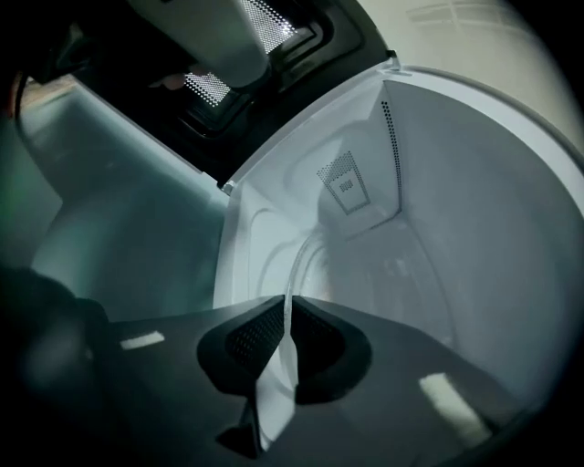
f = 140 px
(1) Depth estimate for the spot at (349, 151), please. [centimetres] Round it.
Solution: Approximately 15 centimetres
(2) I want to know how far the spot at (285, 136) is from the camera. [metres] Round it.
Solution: Approximately 0.12 metres
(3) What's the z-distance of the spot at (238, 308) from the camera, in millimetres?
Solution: Approximately 79 millimetres
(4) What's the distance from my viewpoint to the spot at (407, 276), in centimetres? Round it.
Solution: Approximately 21 centimetres
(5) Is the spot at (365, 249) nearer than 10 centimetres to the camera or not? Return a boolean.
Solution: False
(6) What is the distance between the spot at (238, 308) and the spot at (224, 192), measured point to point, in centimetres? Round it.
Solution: Approximately 15 centimetres
